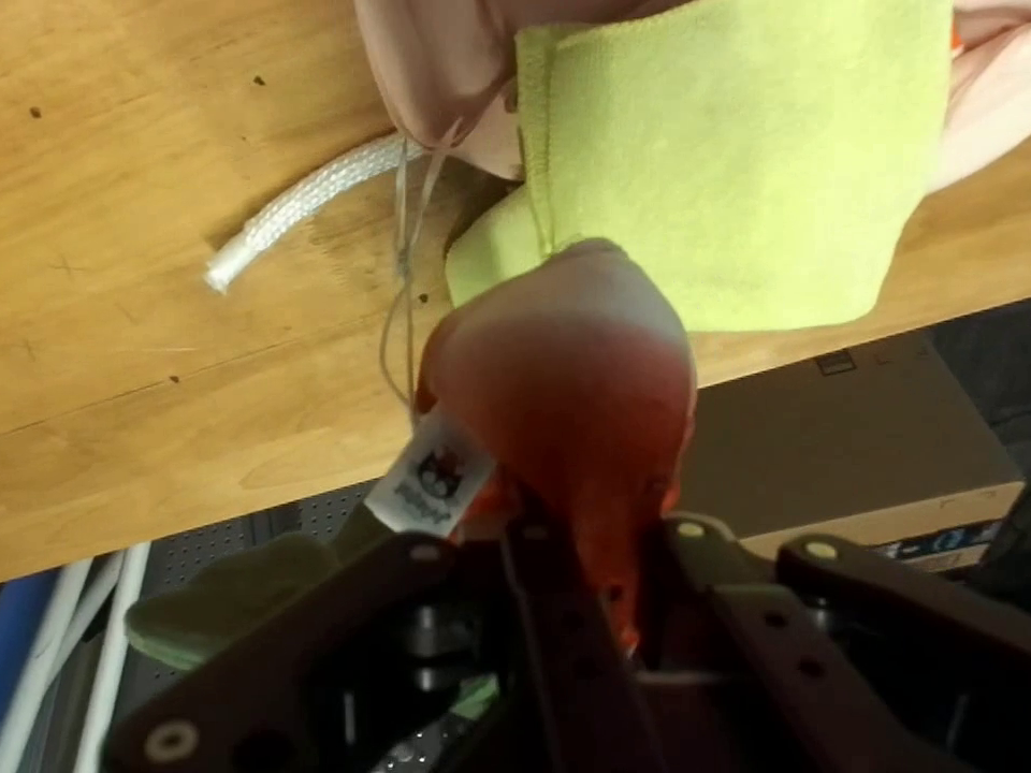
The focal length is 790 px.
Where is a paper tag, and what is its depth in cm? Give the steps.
Position in the image: (424, 492)
Endpoints: (398, 458), (468, 507)
Size in the image = √((468 − 398)² + (507 − 458)²) = 85 px
Real size ≈ 1.7 cm
Depth = focal length × real size ÷ size in the image = 790 × 1.7 ÷ 85 = 15.8 cm
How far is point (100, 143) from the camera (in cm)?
33.8
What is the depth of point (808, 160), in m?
0.284
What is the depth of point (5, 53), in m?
0.304
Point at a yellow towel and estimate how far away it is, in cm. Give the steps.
Position in the image: (729, 119)
Endpoints: (526, 165), (933, 165)
Size in the image = 933 − 526 = 407 px
Real size ≈ 14.8 cm
Depth = focal length × real size ÷ size in the image = 790 × 14.8 ÷ 407 = 28.7 cm
